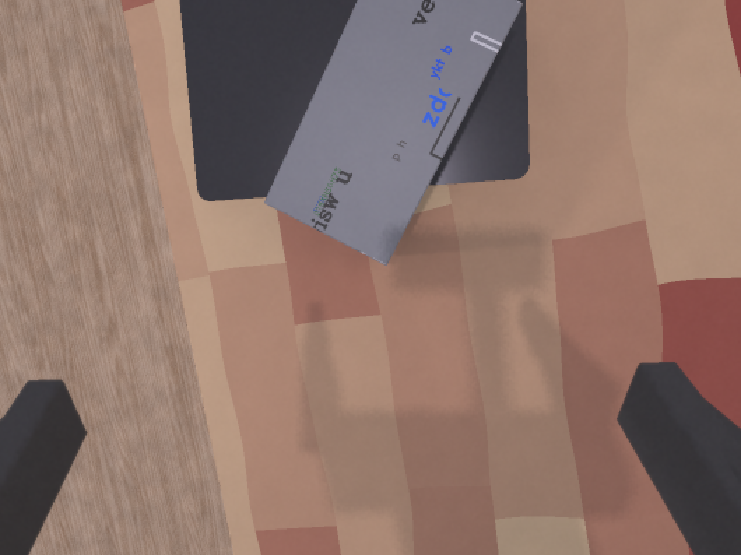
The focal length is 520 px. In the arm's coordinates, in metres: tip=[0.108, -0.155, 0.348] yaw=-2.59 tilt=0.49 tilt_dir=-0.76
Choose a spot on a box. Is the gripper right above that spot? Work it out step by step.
Box: pixel (390, 101)
Going straight down, the gripper lands at: (396, 257)
Error right in the image ≈ 0.001 m
Error up in the image ≈ 0.092 m
Image right, in the arm's axes = (cos(yaw), sin(yaw)) = (cos(-2.59), sin(-2.59)) = (-0.852, -0.524)
Image up, in the arm's axes = (-sin(yaw), cos(yaw)) = (0.524, -0.852)
Move = error right × image right + error up × image up = 0.001 × (-0.852, -0.524) + 0.092 × (0.524, -0.852) = (0.047, -0.079) m
Target = tip + move = (0.108, -0.155) + (0.047, -0.079) = (0.155, -0.234) m
Length of the move = √(0.047² + (-0.079)²) = 0.092 m
Lined up (within 0.02 m)? 0.092 ≥ 0.02, so no
